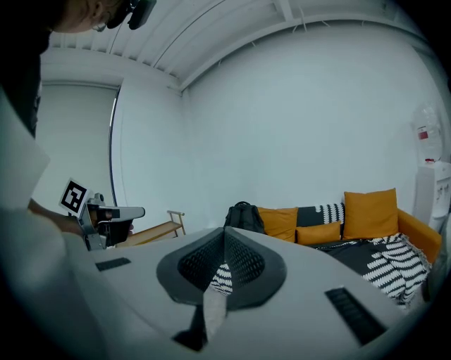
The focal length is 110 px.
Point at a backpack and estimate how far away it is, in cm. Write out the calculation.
Pixel: (242, 217)
Edge pixels: (227, 213), (261, 218)
Apparent size = √((261 - 227)² + (218 - 213)²) = 34 px
Real size ≈ 27.8 cm
Depth = focal length × real size / apparent size = 110 × 27.8 / 34 = 89.9 cm
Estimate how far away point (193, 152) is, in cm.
143.4
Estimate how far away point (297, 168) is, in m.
0.815
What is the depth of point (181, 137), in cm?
137.4
